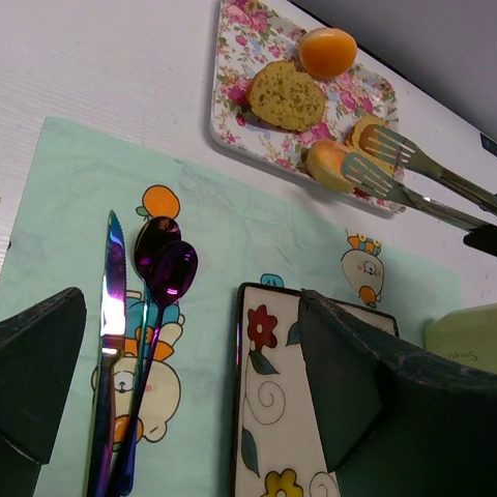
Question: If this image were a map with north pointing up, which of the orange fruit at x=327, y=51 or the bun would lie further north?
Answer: The orange fruit.

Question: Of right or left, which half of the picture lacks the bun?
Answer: Left.

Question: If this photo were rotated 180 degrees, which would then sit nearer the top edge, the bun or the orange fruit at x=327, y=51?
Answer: The bun.

